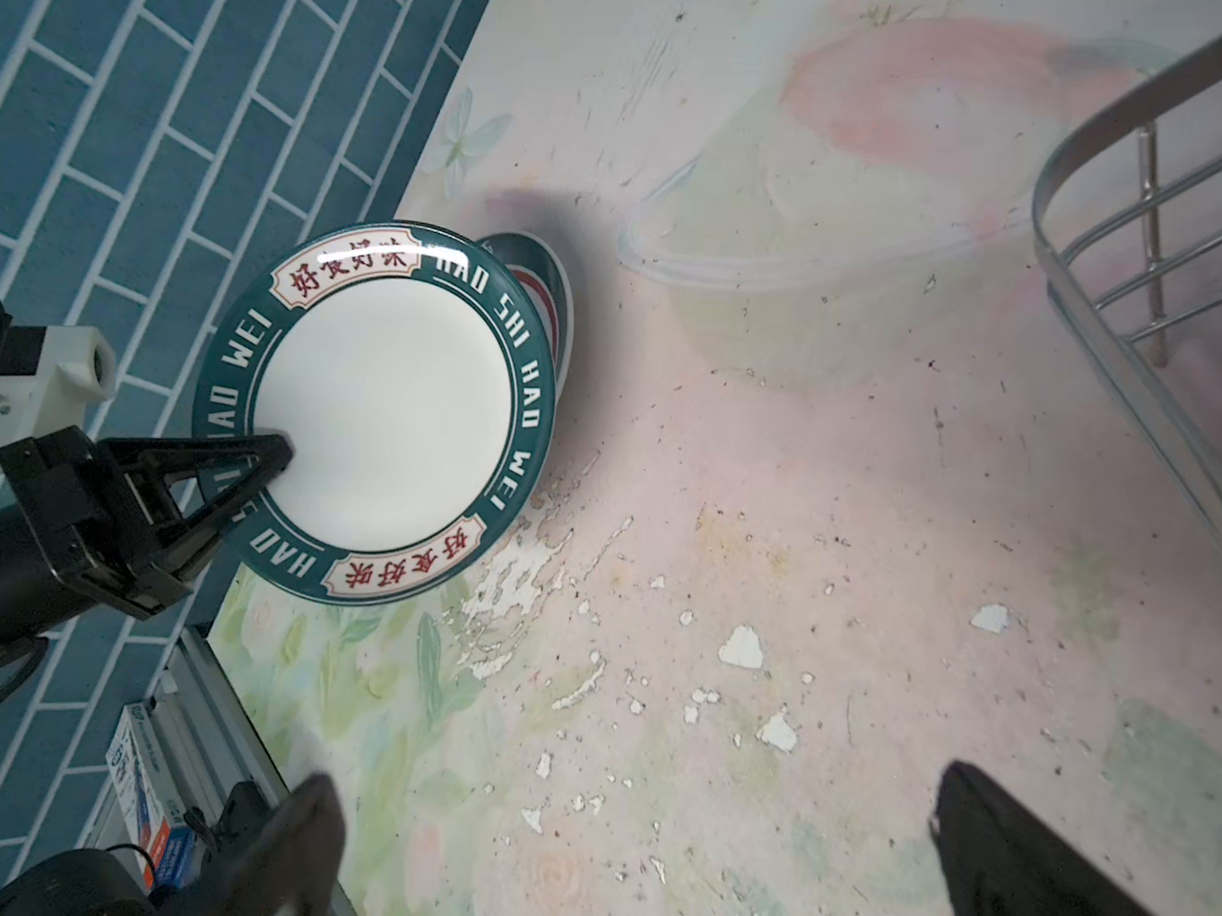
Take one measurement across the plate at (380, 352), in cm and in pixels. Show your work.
Real size ≈ 18.8 cm
Edges: (329, 235), (432, 585)
Apparent size = √((432 − 329)² + (585 − 235)²) = 365 px
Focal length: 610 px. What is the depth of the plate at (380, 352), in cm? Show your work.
Distance from the camera = focal length × real size / apparent size = 610 × 18.8 / 365 = 31.4 cm
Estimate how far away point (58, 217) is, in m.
0.45
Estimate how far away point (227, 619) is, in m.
0.55
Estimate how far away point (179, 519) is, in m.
0.28
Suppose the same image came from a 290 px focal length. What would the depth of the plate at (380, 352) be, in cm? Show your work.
Distance from the camera = focal length × real size / apparent size = 290 × 18.8 / 365 = 14.9 cm
